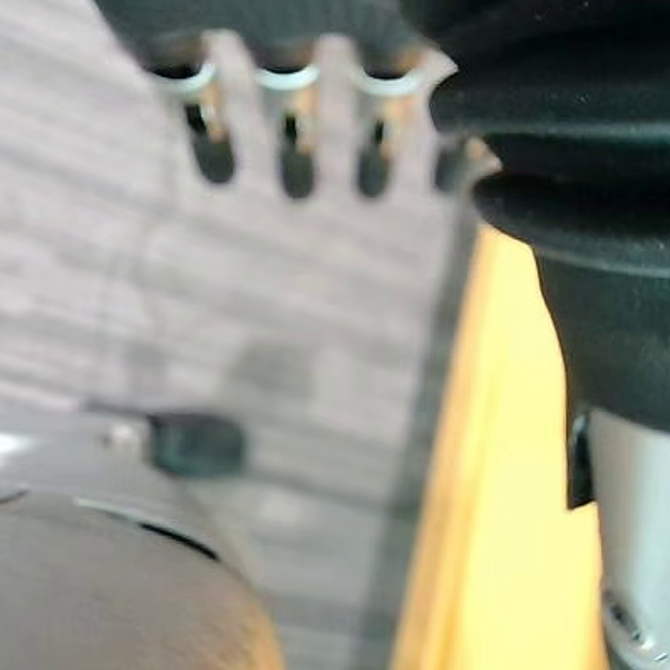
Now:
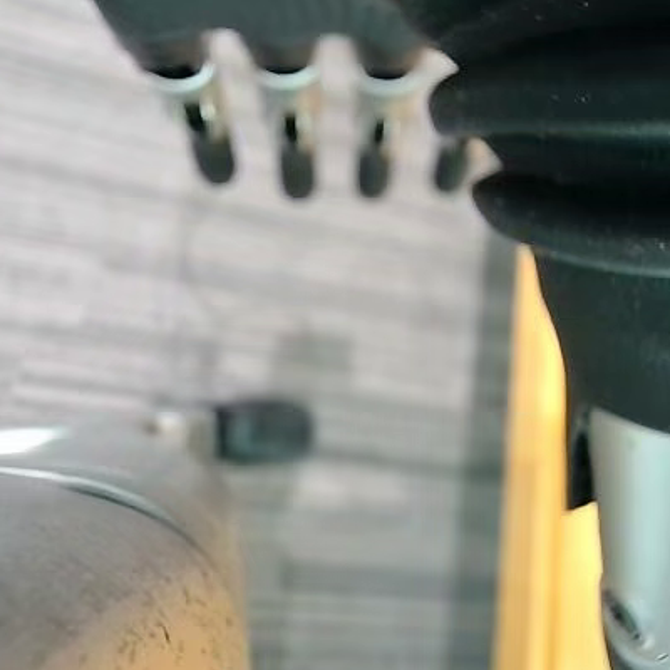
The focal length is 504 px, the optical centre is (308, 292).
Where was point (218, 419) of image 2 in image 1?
[153, 428]
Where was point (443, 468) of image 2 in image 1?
[369, 496]
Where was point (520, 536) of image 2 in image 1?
[425, 579]
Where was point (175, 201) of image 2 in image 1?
[138, 204]
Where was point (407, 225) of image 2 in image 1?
[368, 259]
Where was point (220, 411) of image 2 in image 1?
[154, 419]
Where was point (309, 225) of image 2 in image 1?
[271, 246]
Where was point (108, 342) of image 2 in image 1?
[50, 336]
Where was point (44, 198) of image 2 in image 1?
[8, 184]
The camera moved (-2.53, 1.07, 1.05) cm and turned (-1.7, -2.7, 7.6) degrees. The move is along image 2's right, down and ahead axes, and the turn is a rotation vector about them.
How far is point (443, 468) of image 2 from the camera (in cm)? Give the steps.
In image 1: (369, 496)
Lens distortion: small
Corrected for the turn = (369, 496) rotated by (1.7, 2.7, -7.6) degrees = (418, 469)
Shift in x = 418 - 443 = -25 px
Pixels from centre = 418 - 308 = 110 px
Depth = (focal length * move right - pixels from centre * move ahead) / shift = (504 * (-2.53) - 110 * 1.05) / (-25) = (-1275.12 - 115.5) / (-25) = -1390.62 / (-25) = 55.6 cm
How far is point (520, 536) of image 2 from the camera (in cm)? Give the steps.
In image 1: (425, 579)
Lens distortion: small
Corrected for the turn = (425, 579) rotated by (1.7, 2.7, -7.6) degrees = (484, 544)
Shift in x = 484 - 520 = -36 px
Pixels from centre = 484 - 308 = 176 px
Depth = (focal length * move right - pixels from centre * move ahead) / shift = (504 * (-2.53) - 176 * 1.05) / (-36) = (-1275.12 - 184.8) / (-36) = -1459.92 / (-36) = 40.6 cm
